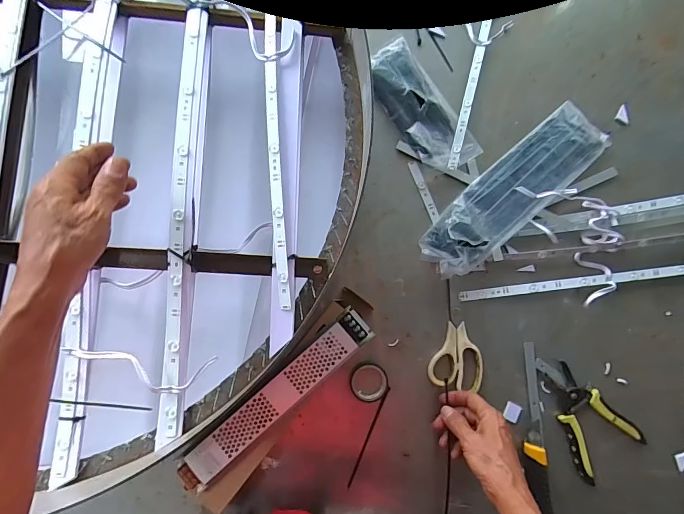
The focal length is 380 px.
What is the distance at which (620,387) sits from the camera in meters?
0.572

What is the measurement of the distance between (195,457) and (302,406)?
148mm

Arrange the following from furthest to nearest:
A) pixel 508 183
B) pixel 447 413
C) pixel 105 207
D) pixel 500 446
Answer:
pixel 508 183, pixel 447 413, pixel 500 446, pixel 105 207

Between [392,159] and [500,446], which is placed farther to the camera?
[392,159]

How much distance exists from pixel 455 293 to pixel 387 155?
9.05 inches

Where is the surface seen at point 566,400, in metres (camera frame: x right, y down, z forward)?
(0.326, 0.208, 0.551)

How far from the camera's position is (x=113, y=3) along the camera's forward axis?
18.74 inches

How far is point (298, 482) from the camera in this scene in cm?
53.7

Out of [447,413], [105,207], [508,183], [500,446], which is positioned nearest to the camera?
[105,207]

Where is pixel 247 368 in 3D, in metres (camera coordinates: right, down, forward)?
(-0.115, 0.137, 0.465)

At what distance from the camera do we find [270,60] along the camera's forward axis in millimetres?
471

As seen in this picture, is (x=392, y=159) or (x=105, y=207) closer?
(x=105, y=207)

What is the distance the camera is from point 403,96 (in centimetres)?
56.6

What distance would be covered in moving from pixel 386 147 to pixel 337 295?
23.5 centimetres

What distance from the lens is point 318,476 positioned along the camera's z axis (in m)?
0.539

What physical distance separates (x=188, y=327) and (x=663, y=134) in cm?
75.6

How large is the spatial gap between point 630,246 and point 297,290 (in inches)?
20.04

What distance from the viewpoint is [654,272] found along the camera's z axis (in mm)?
574

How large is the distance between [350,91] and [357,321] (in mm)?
310

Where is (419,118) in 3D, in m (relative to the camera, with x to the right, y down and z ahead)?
(0.117, -0.209, 0.573)

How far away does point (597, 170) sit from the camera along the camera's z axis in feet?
1.924

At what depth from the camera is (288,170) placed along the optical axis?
45.8cm
